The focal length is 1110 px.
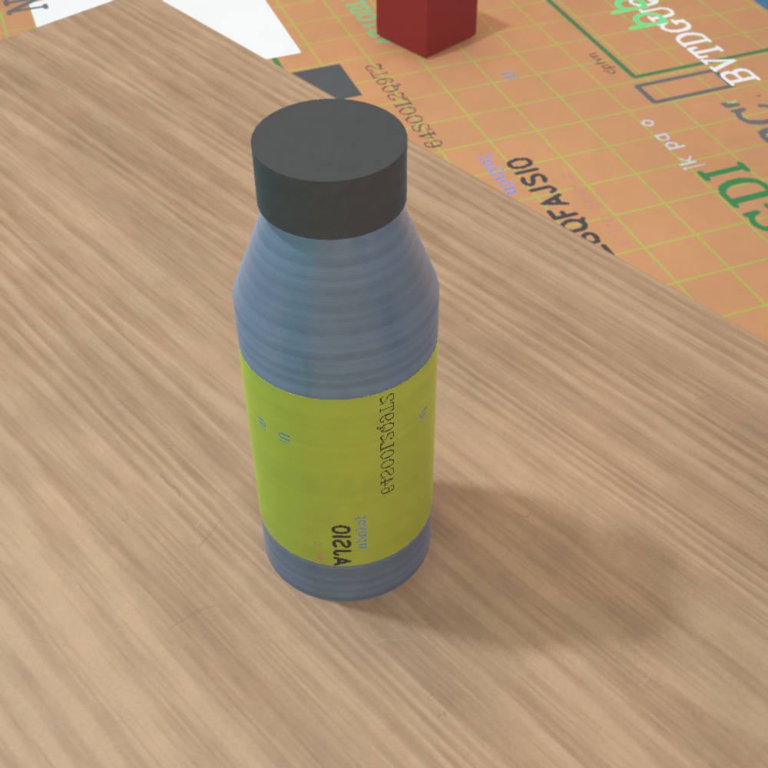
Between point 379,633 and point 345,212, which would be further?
point 379,633

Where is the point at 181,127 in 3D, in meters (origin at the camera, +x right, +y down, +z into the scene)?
(-0.081, -0.103, 0.445)

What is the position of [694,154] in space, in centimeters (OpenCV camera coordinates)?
(12.1, -8.9, 43.0)

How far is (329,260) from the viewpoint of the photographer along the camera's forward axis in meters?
0.21

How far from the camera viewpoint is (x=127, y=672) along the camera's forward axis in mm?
264

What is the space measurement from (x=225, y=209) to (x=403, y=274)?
19.7 cm

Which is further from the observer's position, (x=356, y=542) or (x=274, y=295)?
(x=356, y=542)

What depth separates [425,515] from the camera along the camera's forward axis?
10.84 inches

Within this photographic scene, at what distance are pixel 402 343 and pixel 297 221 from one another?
0.113 ft

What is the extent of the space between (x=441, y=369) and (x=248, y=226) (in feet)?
0.33

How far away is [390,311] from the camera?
22.1 centimetres

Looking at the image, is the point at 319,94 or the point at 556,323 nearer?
the point at 556,323

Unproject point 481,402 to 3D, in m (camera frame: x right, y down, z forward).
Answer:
(0.029, 0.006, 0.330)

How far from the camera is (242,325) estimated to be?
0.23 meters

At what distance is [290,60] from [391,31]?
0.155 feet

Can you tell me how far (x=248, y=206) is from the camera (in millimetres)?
404

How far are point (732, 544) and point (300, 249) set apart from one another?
149 mm

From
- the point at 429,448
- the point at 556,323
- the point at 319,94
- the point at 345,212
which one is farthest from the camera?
the point at 319,94

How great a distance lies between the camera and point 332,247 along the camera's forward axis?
8.36 inches

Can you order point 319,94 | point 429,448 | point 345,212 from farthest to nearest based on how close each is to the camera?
point 319,94 → point 429,448 → point 345,212

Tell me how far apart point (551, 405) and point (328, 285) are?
131 millimetres

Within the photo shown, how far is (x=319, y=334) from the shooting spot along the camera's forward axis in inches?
8.63

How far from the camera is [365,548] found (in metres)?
0.26
